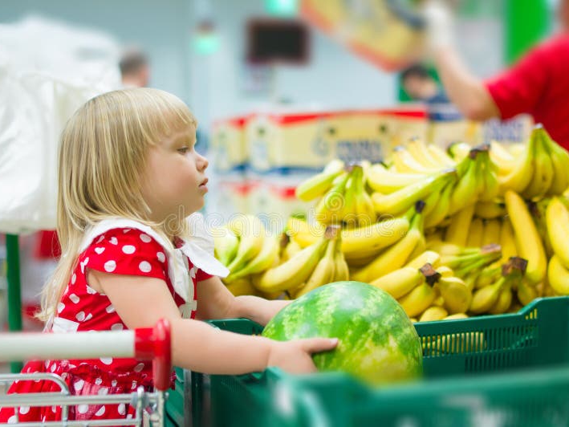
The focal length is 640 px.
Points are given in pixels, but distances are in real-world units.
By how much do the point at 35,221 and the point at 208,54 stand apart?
24.8 feet

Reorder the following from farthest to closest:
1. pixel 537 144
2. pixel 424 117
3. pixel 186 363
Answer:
pixel 424 117 > pixel 537 144 > pixel 186 363

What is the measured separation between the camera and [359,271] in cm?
163

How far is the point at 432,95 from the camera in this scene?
5839 mm

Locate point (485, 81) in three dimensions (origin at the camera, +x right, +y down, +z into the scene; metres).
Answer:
(0.79, -0.52, 2.50)

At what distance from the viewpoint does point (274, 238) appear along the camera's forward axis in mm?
1684

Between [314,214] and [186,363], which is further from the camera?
[314,214]

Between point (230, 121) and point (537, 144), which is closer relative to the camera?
point (537, 144)

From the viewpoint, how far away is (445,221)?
173cm

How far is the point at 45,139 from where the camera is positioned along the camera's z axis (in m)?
1.73

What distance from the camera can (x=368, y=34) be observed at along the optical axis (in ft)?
20.1

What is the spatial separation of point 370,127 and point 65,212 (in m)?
2.65

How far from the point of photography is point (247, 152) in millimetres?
4285

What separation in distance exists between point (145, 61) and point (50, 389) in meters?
3.32

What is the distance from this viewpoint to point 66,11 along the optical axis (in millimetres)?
8174

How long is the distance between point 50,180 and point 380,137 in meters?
2.33

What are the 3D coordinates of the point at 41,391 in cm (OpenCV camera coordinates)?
(-44, 33, 117)

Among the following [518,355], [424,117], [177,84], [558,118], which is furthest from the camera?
[177,84]

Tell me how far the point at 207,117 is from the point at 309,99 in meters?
1.50

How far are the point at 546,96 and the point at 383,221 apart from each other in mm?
1154

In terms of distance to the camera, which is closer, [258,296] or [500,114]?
[258,296]

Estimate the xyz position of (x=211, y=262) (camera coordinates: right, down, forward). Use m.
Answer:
(-0.15, 0.10, 1.27)

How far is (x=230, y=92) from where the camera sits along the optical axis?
9172mm
